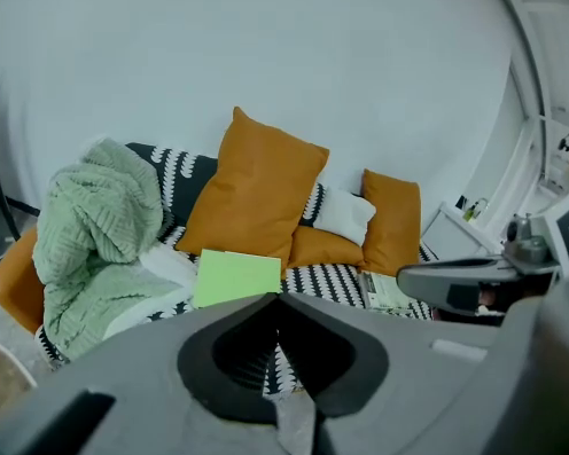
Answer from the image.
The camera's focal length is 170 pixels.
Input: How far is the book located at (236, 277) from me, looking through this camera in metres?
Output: roughly 0.470 metres
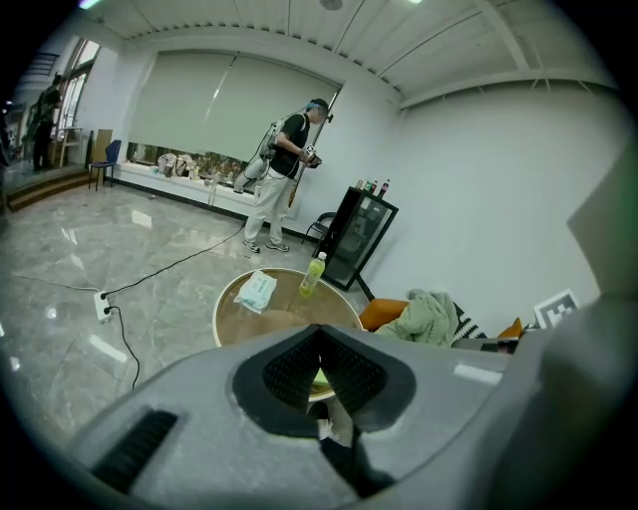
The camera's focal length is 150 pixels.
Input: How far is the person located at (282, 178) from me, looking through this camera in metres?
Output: roughly 1.357 metres
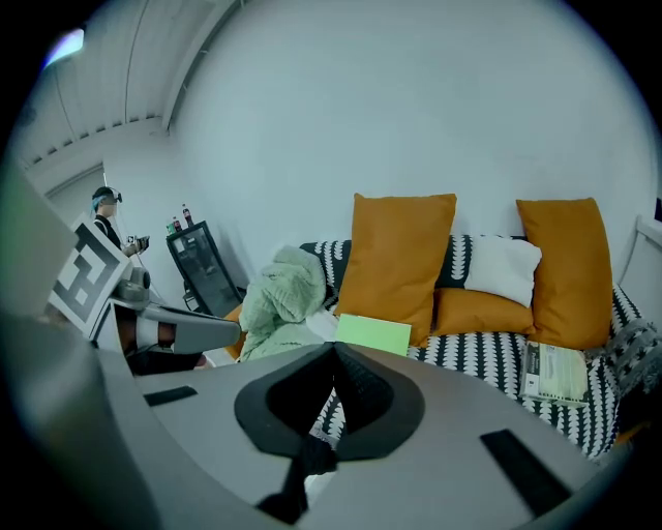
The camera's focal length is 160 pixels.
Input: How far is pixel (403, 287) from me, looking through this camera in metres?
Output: roughly 0.448 metres
